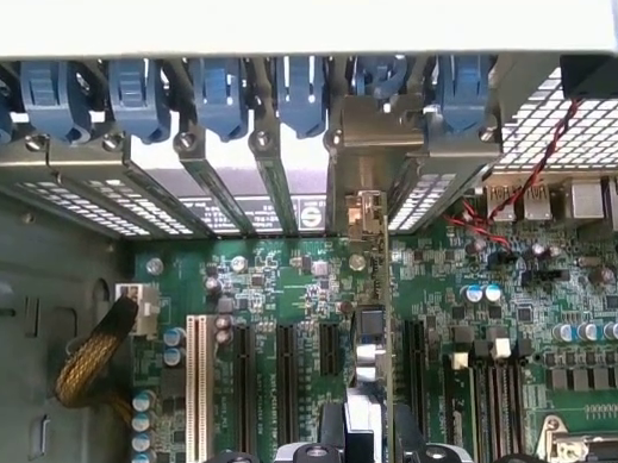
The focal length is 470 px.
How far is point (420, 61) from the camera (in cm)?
11.7
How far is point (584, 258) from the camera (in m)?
0.235
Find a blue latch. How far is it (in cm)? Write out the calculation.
Position in the image: (136, 86)
Edges: (112, 105), (165, 96)
Size in pixels = √((165 − 112)² + (105 − 96)²) = 54 px
True size ≈ 1.3 cm
Depth = focal length × true size / size in pixels = 470 × 1.3 / 54 = 11.3 cm
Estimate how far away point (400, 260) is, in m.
0.235
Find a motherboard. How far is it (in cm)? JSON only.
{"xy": [557, 348], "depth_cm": 23.1}
